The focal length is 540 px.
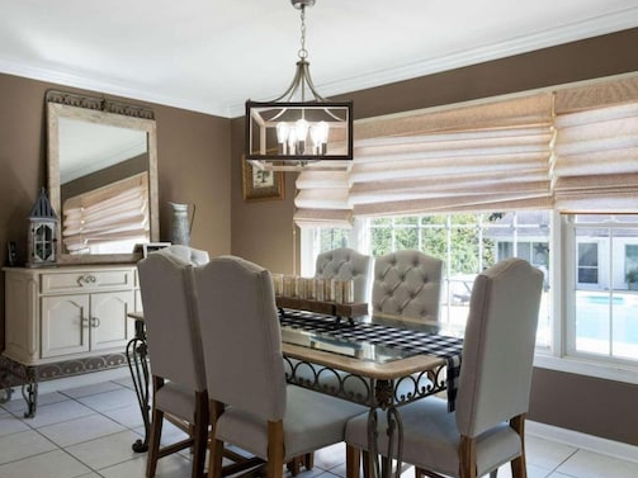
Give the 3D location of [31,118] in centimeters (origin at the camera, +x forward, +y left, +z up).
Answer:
(394, 212, 89)

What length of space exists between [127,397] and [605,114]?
365 centimetres

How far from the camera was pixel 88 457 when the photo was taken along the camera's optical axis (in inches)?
114

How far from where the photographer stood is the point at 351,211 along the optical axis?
4.23 m

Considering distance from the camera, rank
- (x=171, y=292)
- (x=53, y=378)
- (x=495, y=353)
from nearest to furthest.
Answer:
(x=495, y=353) → (x=171, y=292) → (x=53, y=378)

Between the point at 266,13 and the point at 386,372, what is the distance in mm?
2108

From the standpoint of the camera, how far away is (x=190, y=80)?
4276mm

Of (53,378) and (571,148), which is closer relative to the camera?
(571,148)

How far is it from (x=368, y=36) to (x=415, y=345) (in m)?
2.02

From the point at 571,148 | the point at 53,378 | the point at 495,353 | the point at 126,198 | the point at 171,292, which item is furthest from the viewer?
the point at 126,198

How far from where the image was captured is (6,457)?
2.88 m

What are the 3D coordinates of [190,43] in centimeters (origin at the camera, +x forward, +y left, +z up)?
(344, 82, 126)

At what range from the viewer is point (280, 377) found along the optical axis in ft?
6.48

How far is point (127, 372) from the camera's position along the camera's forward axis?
4531 millimetres

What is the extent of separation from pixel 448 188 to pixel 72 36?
2.58 meters

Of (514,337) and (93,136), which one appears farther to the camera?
(93,136)

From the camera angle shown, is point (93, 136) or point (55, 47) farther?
point (93, 136)

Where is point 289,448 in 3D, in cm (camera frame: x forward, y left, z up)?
(201, 11, -78)

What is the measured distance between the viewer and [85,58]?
3739 mm

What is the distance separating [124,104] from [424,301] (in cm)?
303

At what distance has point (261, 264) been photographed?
16.5 feet

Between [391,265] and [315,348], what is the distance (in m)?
1.18

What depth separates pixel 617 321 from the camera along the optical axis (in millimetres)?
3057
